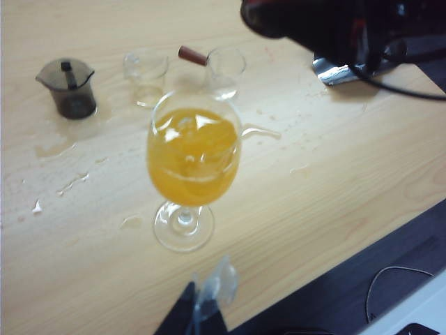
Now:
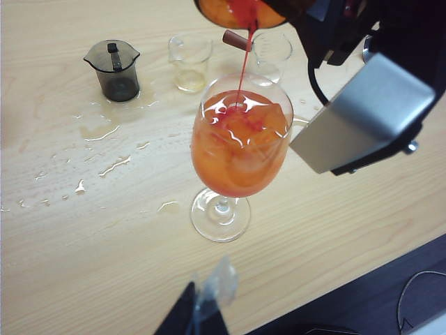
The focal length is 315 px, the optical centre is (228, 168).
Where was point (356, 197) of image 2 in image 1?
[313, 200]
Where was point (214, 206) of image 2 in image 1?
[177, 217]
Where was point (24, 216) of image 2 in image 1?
out of view
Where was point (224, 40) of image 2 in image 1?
[179, 56]
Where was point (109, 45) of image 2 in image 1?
[62, 63]
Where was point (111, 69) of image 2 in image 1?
[66, 87]
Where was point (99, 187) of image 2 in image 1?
[57, 206]
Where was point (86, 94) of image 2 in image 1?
[41, 112]
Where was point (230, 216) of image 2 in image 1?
[193, 226]
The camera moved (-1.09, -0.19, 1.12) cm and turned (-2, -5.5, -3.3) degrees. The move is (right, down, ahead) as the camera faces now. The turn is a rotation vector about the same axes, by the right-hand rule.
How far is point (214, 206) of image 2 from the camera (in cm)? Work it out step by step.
Same point in image 1: (177, 217)
Lens distortion: small
With the camera's turn undone = (177, 217) rotated by (2, 5.5, 3.3) degrees = (205, 203)
Parallax in x = 205 - 214 = -9 px, too small to triangulate
Depth by eye ≈ 38.7 cm
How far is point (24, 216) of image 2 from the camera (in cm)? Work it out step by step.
Same point in image 1: out of view, so can't triangulate
Depth by eye ≈ 36.0 cm
